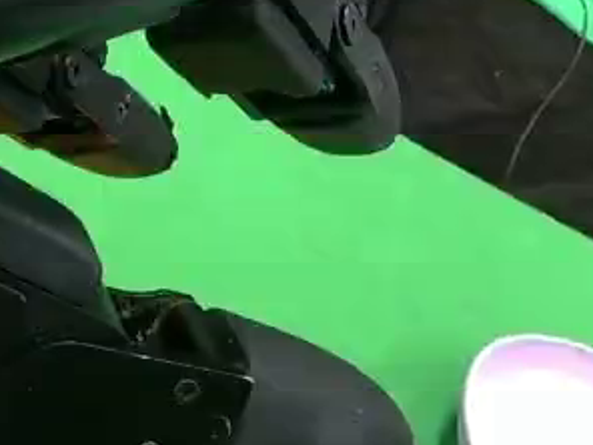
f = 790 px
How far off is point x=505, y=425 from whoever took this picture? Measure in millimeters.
roughly 331 mm

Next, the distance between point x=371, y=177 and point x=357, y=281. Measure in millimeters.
roughly 122 mm

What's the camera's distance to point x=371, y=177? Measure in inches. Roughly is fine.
roughly 19 in

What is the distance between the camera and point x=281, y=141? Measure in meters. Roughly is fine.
roughly 0.47 m

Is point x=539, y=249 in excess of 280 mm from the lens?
yes

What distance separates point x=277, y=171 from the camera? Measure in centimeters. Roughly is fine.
roughly 43 cm

